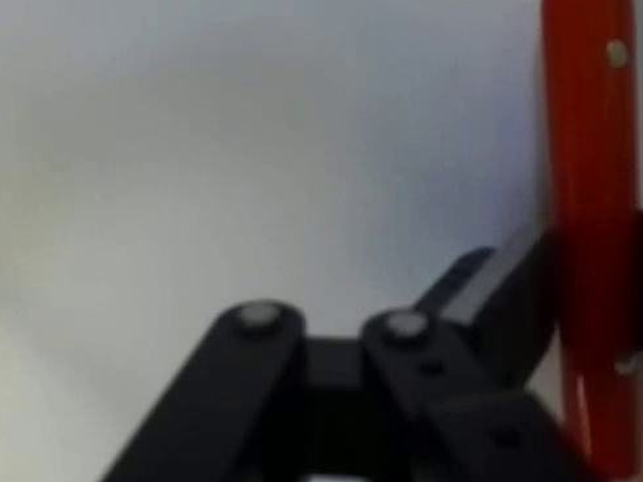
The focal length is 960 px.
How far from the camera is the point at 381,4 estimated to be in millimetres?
171

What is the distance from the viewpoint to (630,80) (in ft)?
0.510

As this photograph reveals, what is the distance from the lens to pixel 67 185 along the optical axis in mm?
179

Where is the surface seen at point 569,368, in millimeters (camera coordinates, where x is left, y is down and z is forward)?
(-44, 23, 168)

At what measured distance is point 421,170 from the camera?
0.573ft

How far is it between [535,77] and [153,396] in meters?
0.092

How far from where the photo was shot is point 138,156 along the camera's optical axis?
6.99 inches

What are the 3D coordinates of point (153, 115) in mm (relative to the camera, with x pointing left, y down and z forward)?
(30, -23, 176)

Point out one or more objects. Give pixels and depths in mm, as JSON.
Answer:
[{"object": "slim red handle", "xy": [588, 80], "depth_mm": 153}]

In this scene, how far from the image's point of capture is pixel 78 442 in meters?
0.186

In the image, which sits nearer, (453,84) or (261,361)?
(261,361)

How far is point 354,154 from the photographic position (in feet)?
0.575

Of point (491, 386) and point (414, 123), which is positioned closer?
point (491, 386)

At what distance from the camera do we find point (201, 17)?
0.568ft

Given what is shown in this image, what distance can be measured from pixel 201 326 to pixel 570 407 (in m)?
0.093

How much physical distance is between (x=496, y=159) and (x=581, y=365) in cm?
4.0

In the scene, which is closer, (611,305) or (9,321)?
(611,305)

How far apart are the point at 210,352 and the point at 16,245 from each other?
0.237 ft
